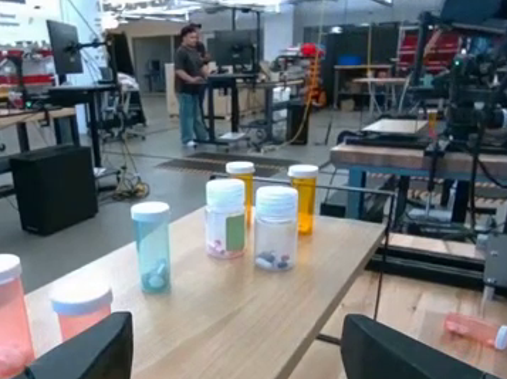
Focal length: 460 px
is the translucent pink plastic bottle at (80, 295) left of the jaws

yes

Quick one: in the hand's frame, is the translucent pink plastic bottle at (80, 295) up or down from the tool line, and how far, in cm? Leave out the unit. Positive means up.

-3

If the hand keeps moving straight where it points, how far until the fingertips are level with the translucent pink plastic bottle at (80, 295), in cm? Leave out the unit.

9

